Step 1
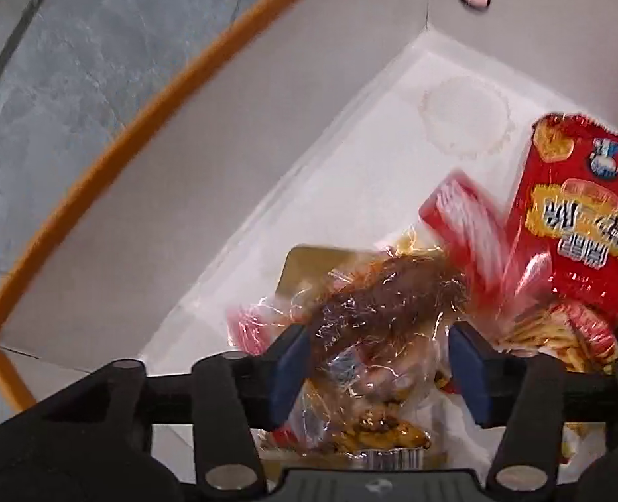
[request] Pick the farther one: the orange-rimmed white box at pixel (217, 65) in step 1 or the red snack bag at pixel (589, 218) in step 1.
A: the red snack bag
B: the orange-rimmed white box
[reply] A: the red snack bag
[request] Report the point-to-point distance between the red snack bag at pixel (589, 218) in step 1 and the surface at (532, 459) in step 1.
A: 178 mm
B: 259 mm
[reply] A: 178 mm
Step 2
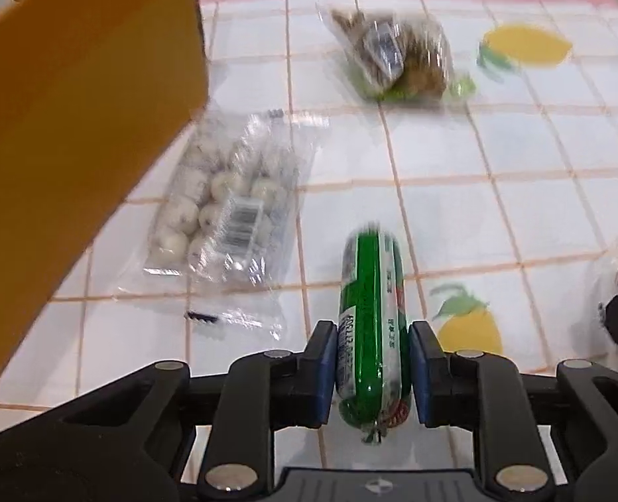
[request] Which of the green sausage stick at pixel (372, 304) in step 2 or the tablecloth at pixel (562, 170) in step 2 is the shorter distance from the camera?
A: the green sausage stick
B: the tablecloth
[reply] A: the green sausage stick
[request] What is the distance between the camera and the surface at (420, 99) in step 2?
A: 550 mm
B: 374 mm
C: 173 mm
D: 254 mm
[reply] D: 254 mm
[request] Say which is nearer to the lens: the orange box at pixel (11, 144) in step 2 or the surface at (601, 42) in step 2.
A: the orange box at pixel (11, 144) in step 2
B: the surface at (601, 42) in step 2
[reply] A: the orange box at pixel (11, 144) in step 2
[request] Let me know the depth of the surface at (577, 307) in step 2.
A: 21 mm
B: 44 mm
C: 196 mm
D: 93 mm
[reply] C: 196 mm
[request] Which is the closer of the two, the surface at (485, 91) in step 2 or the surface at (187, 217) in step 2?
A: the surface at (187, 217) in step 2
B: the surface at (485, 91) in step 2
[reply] A: the surface at (187, 217) in step 2
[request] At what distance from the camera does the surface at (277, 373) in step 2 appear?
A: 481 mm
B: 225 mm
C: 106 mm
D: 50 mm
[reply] C: 106 mm
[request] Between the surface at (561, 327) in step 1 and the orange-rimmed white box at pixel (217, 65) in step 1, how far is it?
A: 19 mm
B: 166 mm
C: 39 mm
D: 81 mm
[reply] B: 166 mm
